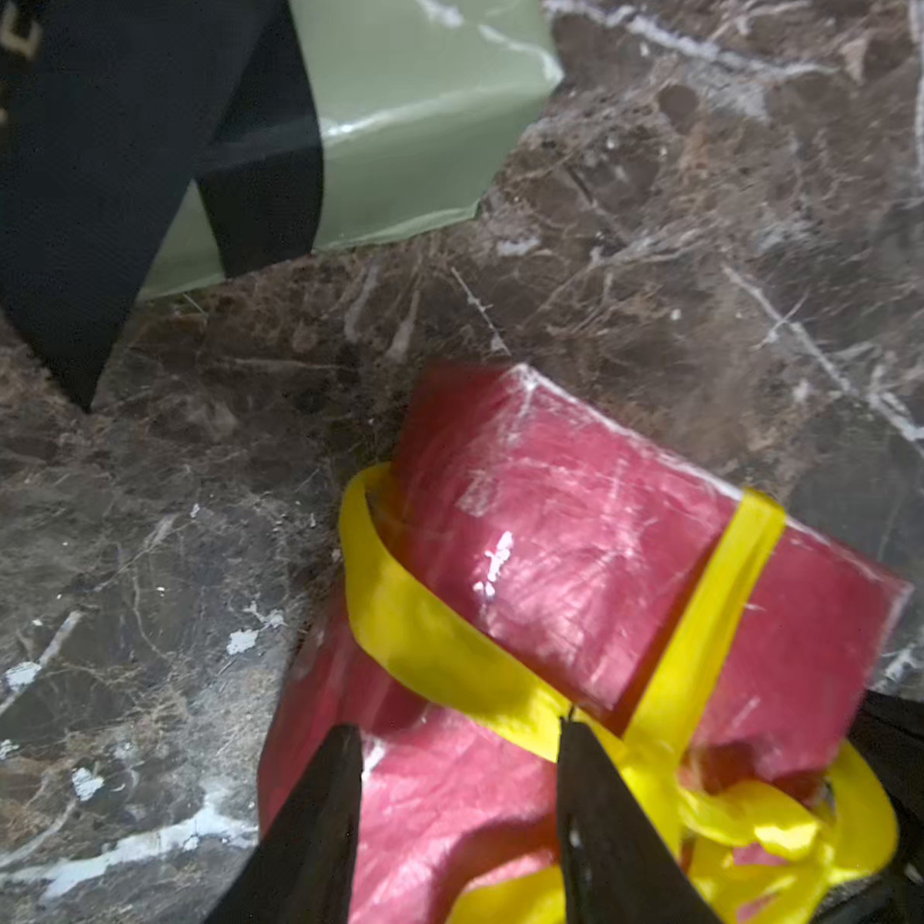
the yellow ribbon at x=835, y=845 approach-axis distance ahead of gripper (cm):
1.3
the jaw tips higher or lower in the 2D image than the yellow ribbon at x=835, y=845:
higher
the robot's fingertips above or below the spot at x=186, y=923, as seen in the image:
above
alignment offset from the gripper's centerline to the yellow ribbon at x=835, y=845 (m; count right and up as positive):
(0.095, -0.051)
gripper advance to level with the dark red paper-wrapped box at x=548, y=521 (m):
0.033
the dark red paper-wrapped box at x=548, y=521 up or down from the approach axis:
up
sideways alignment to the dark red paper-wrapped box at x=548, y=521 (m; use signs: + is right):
0.020
